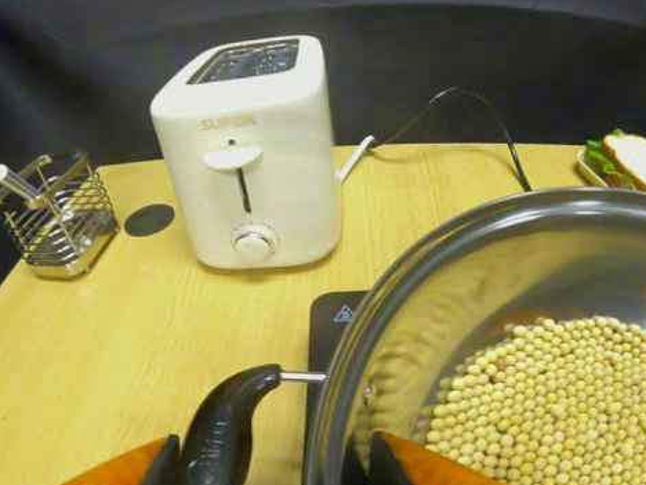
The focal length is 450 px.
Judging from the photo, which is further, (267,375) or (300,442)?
(300,442)

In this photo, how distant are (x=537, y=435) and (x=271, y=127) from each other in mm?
234

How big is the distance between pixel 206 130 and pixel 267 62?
9.5 centimetres

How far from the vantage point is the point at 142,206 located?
0.425 m

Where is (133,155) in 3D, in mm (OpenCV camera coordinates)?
(-250, -135, 539)

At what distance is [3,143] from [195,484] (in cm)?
63.2

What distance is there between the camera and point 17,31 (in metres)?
0.406

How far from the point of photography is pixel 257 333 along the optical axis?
0.280m

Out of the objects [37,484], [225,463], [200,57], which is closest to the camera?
[225,463]

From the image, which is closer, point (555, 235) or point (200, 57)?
point (555, 235)

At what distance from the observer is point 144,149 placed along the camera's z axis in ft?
1.759

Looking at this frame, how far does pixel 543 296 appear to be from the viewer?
0.204 metres

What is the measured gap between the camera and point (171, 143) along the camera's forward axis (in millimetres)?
261

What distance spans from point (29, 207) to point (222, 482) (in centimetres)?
27.8

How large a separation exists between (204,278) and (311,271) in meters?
0.082

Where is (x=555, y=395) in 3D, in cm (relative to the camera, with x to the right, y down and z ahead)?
(11.1, 7.9, 17.5)

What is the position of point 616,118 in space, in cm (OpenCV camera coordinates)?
(42.9, -20.7, 51.4)

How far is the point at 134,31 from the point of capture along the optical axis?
0.437m

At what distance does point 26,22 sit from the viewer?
40.2 cm

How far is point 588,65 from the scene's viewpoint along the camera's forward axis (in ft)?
1.543

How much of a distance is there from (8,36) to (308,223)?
0.502 metres

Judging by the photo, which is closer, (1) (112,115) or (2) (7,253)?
(1) (112,115)

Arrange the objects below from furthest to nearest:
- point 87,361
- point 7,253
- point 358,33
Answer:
1. point 7,253
2. point 358,33
3. point 87,361
